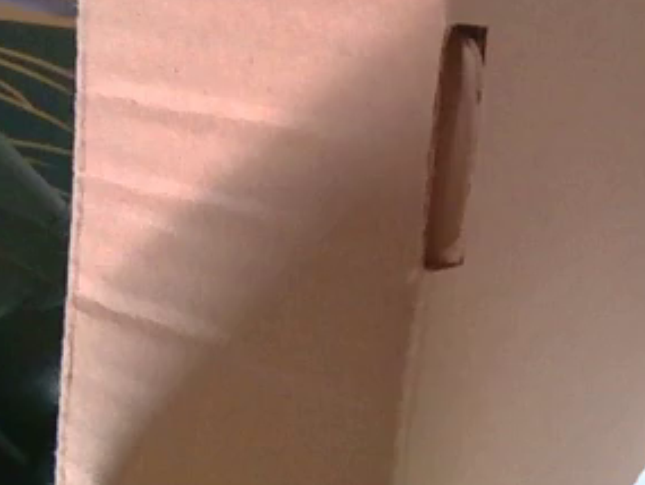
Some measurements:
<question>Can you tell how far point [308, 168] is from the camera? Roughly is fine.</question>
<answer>roughly 8cm</answer>
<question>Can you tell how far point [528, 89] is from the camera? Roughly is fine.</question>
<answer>roughly 9cm</answer>
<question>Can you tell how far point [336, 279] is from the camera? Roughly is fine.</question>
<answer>roughly 8cm</answer>
